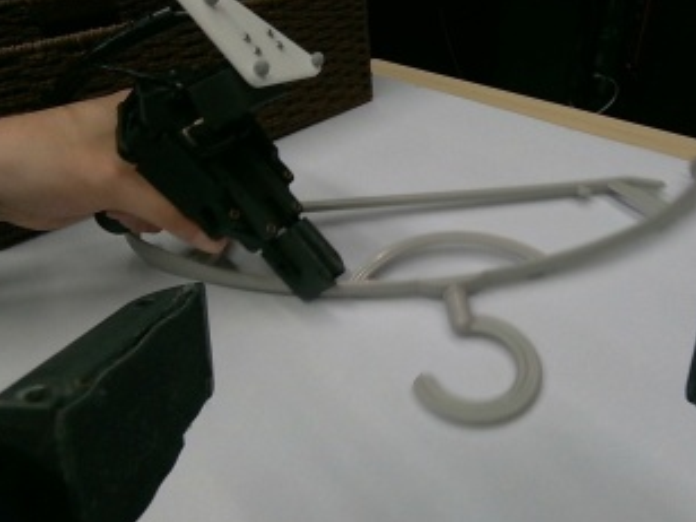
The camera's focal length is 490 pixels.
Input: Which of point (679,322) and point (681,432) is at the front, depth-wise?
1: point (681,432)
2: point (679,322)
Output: 1
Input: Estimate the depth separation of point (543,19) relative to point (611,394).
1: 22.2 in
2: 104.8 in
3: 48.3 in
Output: 3
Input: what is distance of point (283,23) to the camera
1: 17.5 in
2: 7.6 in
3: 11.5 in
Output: 1
